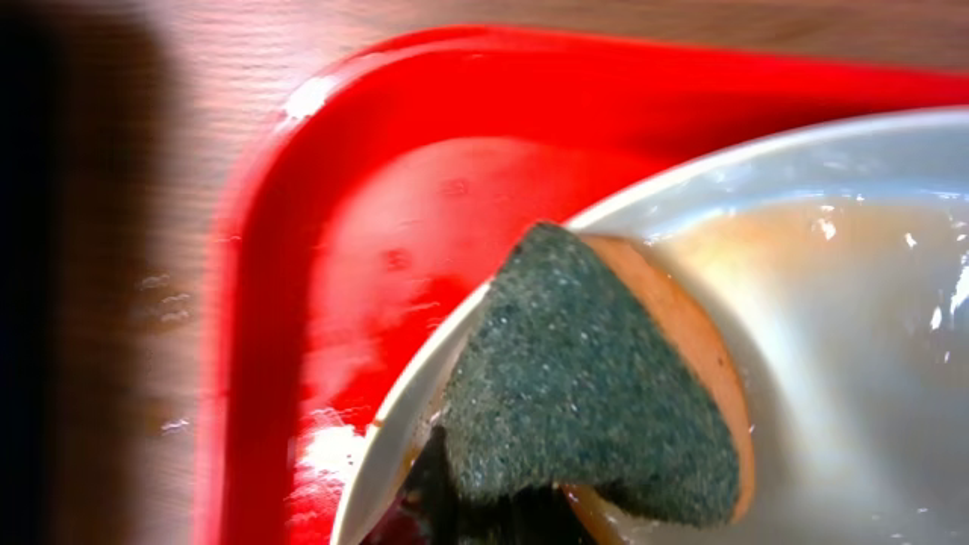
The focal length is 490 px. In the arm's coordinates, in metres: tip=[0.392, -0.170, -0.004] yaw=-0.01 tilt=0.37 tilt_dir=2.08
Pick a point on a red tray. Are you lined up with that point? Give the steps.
Red tray: at (473, 129)
Where the gripper would land: (492, 419)
Offset right in the image: about -0.004 m
Offset up in the image: about 0.061 m
Image right, in the arm's axes = (cos(yaw), sin(yaw)) = (cos(-0.01), sin(-0.01)) = (1.000, -0.010)
Image up, in the arm's axes = (-sin(yaw), cos(yaw)) = (0.010, 1.000)
Move = offset right * image right + offset up * image up = -0.004 * (1.000, -0.010) + 0.061 * (0.010, 1.000) = (-0.003, 0.061) m
New position = tip + move = (0.392, -0.170) + (-0.003, 0.061) = (0.389, -0.109) m
Length of the move = sqrt((-0.003)^2 + 0.061^2) = 0.061 m
Lined up (within 0.02 m)? 0.061 >= 0.02, so no
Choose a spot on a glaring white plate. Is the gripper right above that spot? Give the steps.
Glaring white plate: at (806, 226)
Where the gripper would land: (492, 419)
Offset right in the image: about 0.059 m
Offset up in the image: about 0.043 m
Image right, in the arm's axes = (cos(yaw), sin(yaw)) = (cos(-0.01), sin(-0.01)) = (1.000, -0.010)
Image up, in the arm's axes = (-sin(yaw), cos(yaw)) = (0.010, 1.000)
Move = offset right * image right + offset up * image up = 0.059 * (1.000, -0.010) + 0.043 * (0.010, 1.000) = (0.059, 0.042) m
New position = tip + move = (0.392, -0.170) + (0.059, 0.042) = (0.451, -0.128) m
Length of the move = sqrt(0.059^2 + 0.042^2) = 0.072 m
Lined up (within 0.02 m)? 0.072 >= 0.02, so no
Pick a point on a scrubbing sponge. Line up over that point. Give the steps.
Scrubbing sponge: at (580, 401)
Where the gripper would land: (492, 419)
Offset right in the image: about 0.019 m
Offset up in the image: about 0.015 m
Image right, in the arm's axes = (cos(yaw), sin(yaw)) = (cos(-0.01), sin(-0.01)) = (1.000, -0.010)
Image up, in the arm's axes = (-sin(yaw), cos(yaw)) = (0.010, 1.000)
Move = offset right * image right + offset up * image up = 0.019 * (1.000, -0.010) + 0.015 * (0.010, 1.000) = (0.019, 0.015) m
New position = tip + move = (0.392, -0.170) + (0.019, 0.015) = (0.411, -0.155) m
Length of the move = sqrt(0.019^2 + 0.015^2) = 0.024 m
Lined up before the move (within 0.02 m)? 0.024 >= 0.02, so no
